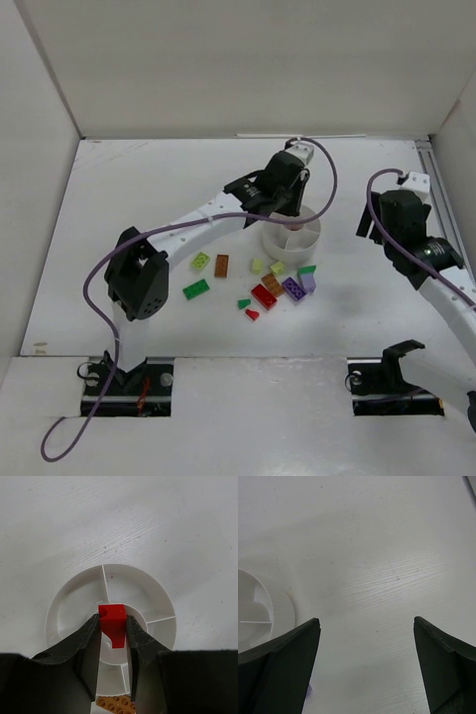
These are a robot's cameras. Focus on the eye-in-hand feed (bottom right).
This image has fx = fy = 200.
is the tub located at column 243, row 610 more right than the gripper fingers
1. Yes
2. No
Answer: 2.
